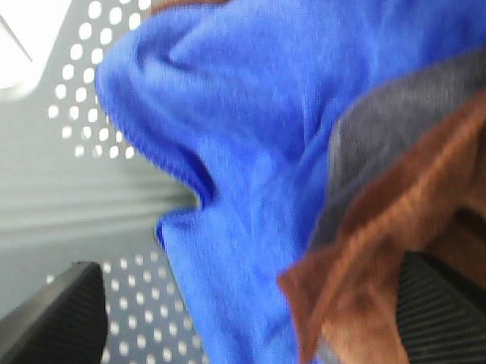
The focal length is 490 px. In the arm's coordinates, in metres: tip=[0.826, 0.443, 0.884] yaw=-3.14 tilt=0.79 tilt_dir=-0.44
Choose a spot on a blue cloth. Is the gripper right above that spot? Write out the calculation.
Blue cloth: at (258, 96)
Going straight down, the gripper lands at: (320, 267)
Offset right in the image ≈ -0.064 m
Offset up in the image ≈ 0.057 m
Image right, in the arm's axes = (cos(yaw), sin(yaw)) = (cos(-3.14), sin(-3.14)) = (-1.000, -0.002)
Image up, in the arm's axes = (-sin(yaw), cos(yaw)) = (0.002, -1.000)
Move = offset right · image right + offset up · image up = -0.064 · (-1.000, -0.002) + 0.057 · (0.002, -1.000) = (0.064, -0.057) m
Goal = tip + move = (0.826, 0.443) + (0.064, -0.057) = (0.890, 0.386) m
Distance to move = √(0.064² + (-0.057)²) = 0.086 m
Lined up (within 0.02 m)? 0.086 ≥ 0.02, so no
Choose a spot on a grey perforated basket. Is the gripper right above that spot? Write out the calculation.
Grey perforated basket: at (80, 195)
Going straight down, the gripper lands at: (320, 267)
Offset right in the image ≈ -0.157 m
Offset up in the image ≈ 0.006 m
Image right, in the arm's axes = (cos(yaw), sin(yaw)) = (cos(-3.14), sin(-3.14)) = (-1.000, -0.002)
Image up, in the arm's axes = (-sin(yaw), cos(yaw)) = (0.002, -1.000)
Move = offset right · image right + offset up · image up = -0.157 · (-1.000, -0.002) + 0.006 · (0.002, -1.000) = (0.157, -0.006) m
Goal = tip + move = (0.826, 0.443) + (0.157, -0.006) = (0.983, 0.437) m
Distance to move = √(0.157² + (-0.006)²) = 0.157 m
Lined up (within 0.02 m)? 0.157 ≥ 0.02, so no
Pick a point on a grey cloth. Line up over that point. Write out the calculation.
Grey cloth: at (398, 106)
Going straight down, the gripper lands at: (320, 267)
Offset right in the image ≈ 0.004 m
Offset up in the image ≈ 0.050 m
Image right, in the arm's axes = (cos(yaw), sin(yaw)) = (cos(-3.14), sin(-3.14)) = (-1.000, -0.002)
Image up, in the arm's axes = (-sin(yaw), cos(yaw)) = (0.002, -1.000)
Move = offset right · image right + offset up · image up = 0.004 · (-1.000, -0.002) + 0.050 · (0.002, -1.000) = (-0.004, -0.050) m
Goal = tip + move = (0.826, 0.443) + (-0.004, -0.050) = (0.822, 0.393) m
Distance to move = √((-0.004)² + (-0.050)²) = 0.050 m
Already lined up (within 0.02 m)? 0.050 ≥ 0.02, so no
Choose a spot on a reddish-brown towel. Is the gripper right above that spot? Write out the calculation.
Reddish-brown towel: at (447, 176)
Going straight down, the gripper lands at: (320, 267)
Offset right in the image ≈ 0.033 m
Offset up in the image ≈ 0.030 m
Image right, in the arm's axes = (cos(yaw), sin(yaw)) = (cos(-3.14), sin(-3.14)) = (-1.000, -0.002)
Image up, in the arm's axes = (-sin(yaw), cos(yaw)) = (0.002, -1.000)
Move = offset right · image right + offset up · image up = 0.033 · (-1.000, -0.002) + 0.030 · (0.002, -1.000) = (-0.033, -0.030) m
Goal = tip + move = (0.826, 0.443) + (-0.033, -0.030) = (0.793, 0.413) m
Distance to move = √((-0.033)² + (-0.030)²) = 0.045 m
Lined up (within 0.02 m)? 0.045 ≥ 0.02, so no
